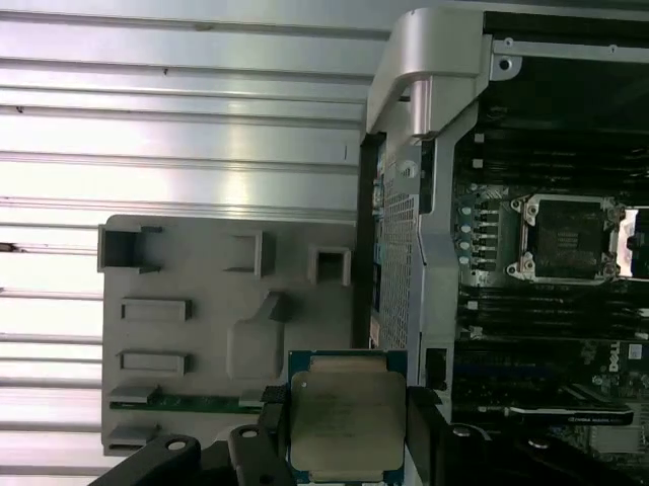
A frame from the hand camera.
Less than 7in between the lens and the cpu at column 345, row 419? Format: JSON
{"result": true}
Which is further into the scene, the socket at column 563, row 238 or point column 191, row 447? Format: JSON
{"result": "socket at column 563, row 238"}
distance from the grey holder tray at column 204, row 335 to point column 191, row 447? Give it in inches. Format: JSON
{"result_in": 10.3}
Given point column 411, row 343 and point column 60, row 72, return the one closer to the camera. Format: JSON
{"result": "point column 411, row 343"}
